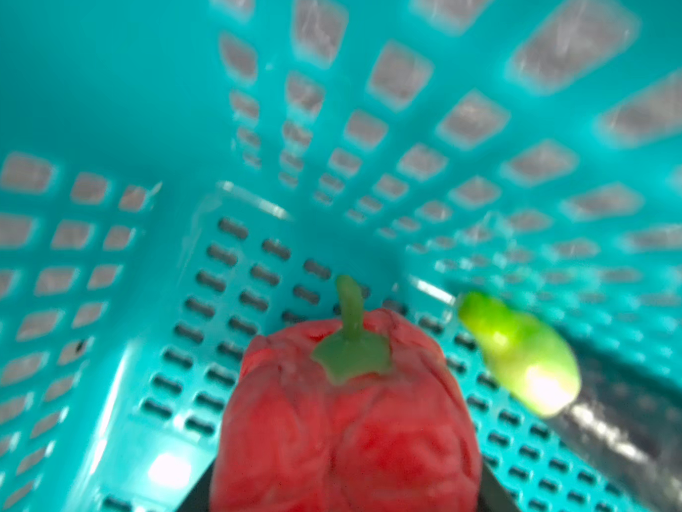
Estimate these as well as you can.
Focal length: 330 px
Which one's further back, the spot at x=344, y=378 or the spot at x=545, y=473? The spot at x=545, y=473
Which one's further back, the green stem @ x=351, y=352 or the spot at x=260, y=195? The spot at x=260, y=195
Which one's further back, the spot at x=182, y=325 or the red toy pepper @ x=347, y=437? The spot at x=182, y=325
